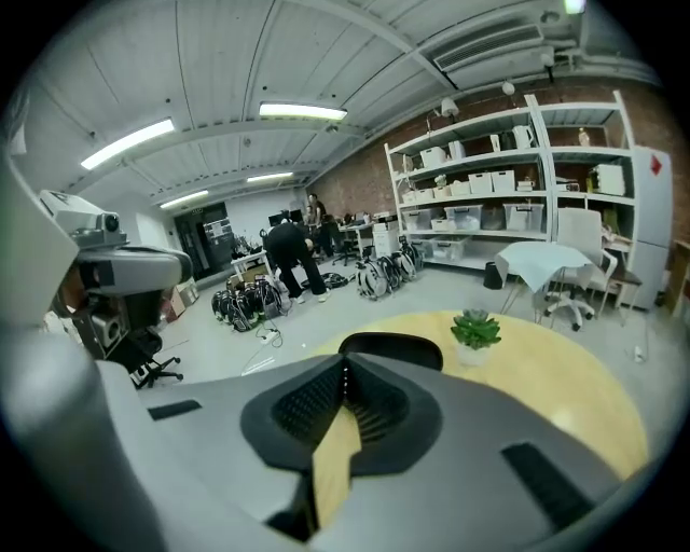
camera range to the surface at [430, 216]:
1.97 metres
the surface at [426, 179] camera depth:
2.22 metres
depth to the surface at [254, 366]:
1.20 metres
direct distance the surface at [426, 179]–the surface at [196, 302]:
5.43 metres
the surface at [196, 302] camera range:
3.12 metres
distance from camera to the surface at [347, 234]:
4.36 metres
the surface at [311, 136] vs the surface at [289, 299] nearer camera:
The surface at [289, 299]
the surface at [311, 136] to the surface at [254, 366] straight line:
3.95 metres
